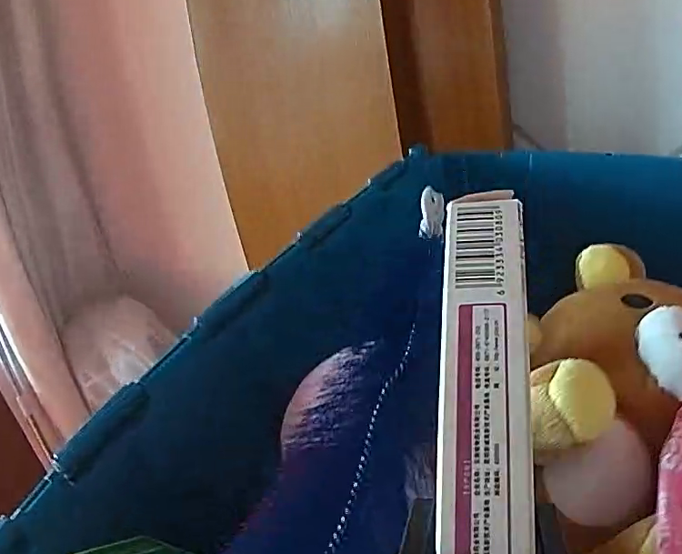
the spot at pixel 512,2 depth estimate - 66.4 cm
the spot at pixel 646,444 depth from viewpoint - 17.8 cm
which farther the spot at pixel 476,101 vs the spot at pixel 68,68 - the spot at pixel 68,68
the spot at pixel 579,269 z-depth - 28.2 cm
viewer distance to the spot at pixel 583,65 - 65.8 cm
measured distance the spot at pixel 476,101 to the spot at pixel 579,269 - 42.9 cm
distance camera to the spot at pixel 278,80 - 70.8 cm
